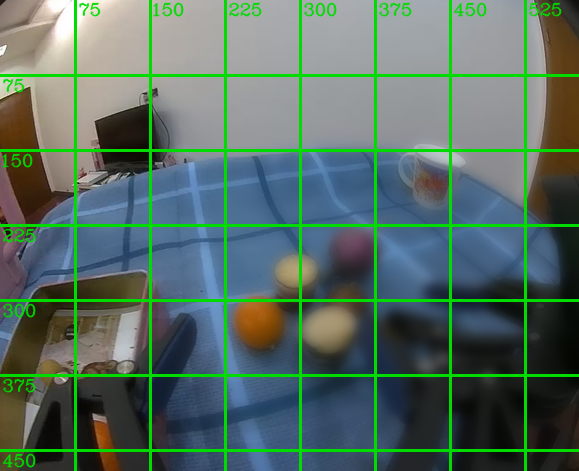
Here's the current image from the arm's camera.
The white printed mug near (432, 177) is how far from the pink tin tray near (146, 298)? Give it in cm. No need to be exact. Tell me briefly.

About 42 cm.

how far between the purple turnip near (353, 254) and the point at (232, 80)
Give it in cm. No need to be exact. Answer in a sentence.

That's roughly 140 cm.

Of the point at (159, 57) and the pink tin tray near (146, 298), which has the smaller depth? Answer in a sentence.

The pink tin tray near (146, 298) is closer.

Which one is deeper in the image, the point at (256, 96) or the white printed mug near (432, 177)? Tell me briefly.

Looks like the point at (256, 96).

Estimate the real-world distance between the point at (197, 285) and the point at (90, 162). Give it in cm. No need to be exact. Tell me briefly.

~281 cm

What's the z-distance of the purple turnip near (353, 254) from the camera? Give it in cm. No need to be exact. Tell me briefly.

Estimated at 21 cm.

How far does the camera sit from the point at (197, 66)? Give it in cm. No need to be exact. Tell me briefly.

Roughly 119 cm.

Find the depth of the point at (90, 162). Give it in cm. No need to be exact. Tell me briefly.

Looks like 194 cm.

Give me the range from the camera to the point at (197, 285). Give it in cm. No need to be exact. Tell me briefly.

About 22 cm from the camera.

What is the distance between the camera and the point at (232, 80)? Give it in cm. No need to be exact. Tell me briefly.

Maybe 120 cm.

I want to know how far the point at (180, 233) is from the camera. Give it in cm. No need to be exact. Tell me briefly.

Estimated at 30 cm.

